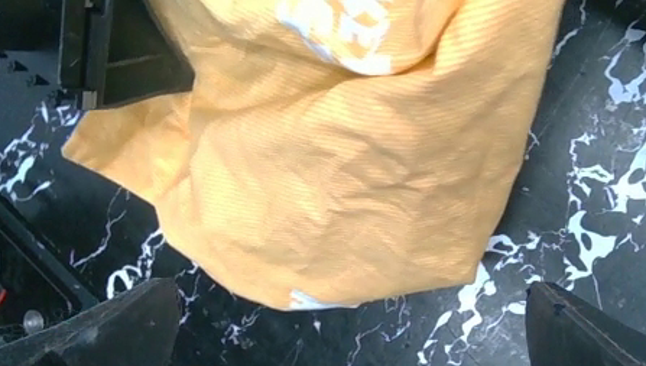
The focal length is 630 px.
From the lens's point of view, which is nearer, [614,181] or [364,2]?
[364,2]

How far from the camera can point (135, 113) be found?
0.414m

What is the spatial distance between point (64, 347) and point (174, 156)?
0.317 metres

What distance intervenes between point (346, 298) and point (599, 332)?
254 mm

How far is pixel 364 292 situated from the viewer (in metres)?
0.340

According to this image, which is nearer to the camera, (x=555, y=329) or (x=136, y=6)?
(x=555, y=329)

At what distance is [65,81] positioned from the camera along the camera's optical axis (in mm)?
302

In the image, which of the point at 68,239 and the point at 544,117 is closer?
the point at 544,117

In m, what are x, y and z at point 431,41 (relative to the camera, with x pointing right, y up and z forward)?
(0.039, 0.050, 0.223)

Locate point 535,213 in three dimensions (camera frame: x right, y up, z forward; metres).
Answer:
(0.119, -0.017, 0.340)

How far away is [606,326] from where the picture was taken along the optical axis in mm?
105

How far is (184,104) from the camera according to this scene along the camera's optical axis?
39.7 cm

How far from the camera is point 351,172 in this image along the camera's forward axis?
277 millimetres

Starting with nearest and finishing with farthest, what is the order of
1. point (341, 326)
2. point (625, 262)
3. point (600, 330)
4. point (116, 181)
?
point (600, 330) < point (625, 262) < point (341, 326) < point (116, 181)

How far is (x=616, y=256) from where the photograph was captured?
1.053 ft

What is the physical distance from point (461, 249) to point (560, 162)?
85 millimetres

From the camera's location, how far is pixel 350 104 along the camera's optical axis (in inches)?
10.00

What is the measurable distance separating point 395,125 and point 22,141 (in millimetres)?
369

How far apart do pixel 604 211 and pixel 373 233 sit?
0.129 m

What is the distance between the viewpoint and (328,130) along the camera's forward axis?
0.874 ft

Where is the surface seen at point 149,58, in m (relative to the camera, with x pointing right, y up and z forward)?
(-0.090, 0.065, 0.343)

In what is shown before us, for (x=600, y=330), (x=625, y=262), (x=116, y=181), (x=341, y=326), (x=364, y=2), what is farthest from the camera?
(x=116, y=181)

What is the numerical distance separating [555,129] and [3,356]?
0.988ft
